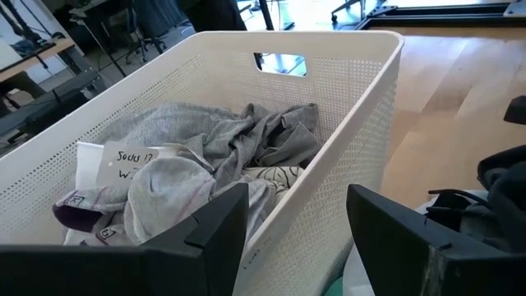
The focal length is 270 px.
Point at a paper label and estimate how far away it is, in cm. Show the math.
Pixel: (125, 157)
Edge pixels: (123, 185), (131, 146)
Size in pixels = sqrt((131 - 123)**2 + (185 - 146)**2) = 40 px
Physical size ~ 3.2 cm
Distance = focal length * physical size / size in pixels = 270 * 3.2 / 40 = 21.6 cm
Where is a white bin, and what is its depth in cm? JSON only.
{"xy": [205, 73], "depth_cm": 39.7}
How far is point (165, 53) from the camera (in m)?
0.356
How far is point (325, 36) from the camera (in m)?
0.252
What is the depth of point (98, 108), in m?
0.315
